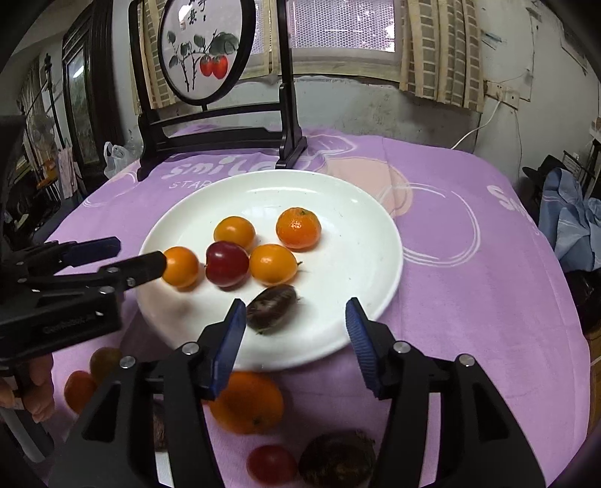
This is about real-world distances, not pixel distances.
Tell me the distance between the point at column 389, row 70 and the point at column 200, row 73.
roughly 29.2 inches
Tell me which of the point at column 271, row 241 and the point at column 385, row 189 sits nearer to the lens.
the point at column 271, row 241
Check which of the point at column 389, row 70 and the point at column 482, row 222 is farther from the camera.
the point at column 389, row 70
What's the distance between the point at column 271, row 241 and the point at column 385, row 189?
roughly 6.5 inches
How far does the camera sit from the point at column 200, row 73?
roughly 12.0 inches
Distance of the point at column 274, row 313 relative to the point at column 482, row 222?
roughly 11.0 inches
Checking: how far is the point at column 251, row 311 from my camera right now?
roughly 5.7 inches
